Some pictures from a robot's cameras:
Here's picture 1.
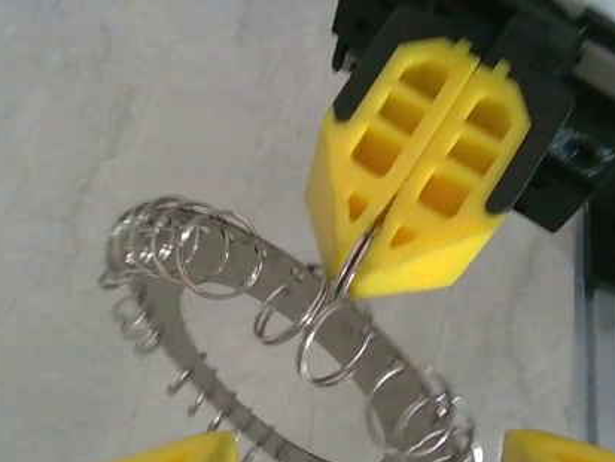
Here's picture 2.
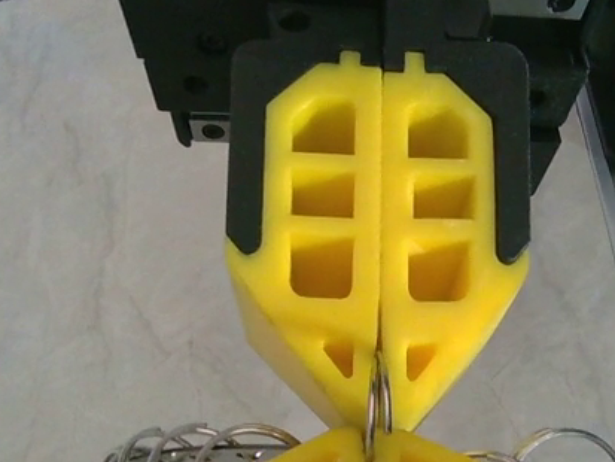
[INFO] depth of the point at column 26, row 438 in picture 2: 40.0 centimetres.
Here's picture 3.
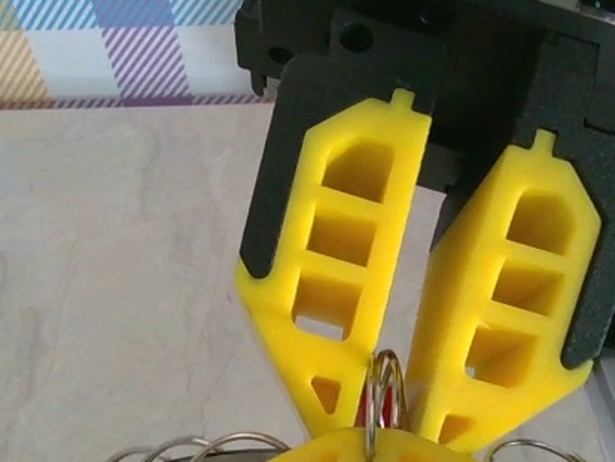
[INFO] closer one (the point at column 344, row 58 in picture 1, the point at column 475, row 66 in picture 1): The point at column 475, row 66 in picture 1.
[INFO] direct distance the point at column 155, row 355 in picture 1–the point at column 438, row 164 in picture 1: 26.7 centimetres.
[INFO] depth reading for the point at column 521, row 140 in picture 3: 9.6 centimetres.
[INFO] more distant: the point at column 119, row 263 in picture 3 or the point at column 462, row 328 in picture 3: The point at column 119, row 263 in picture 3.
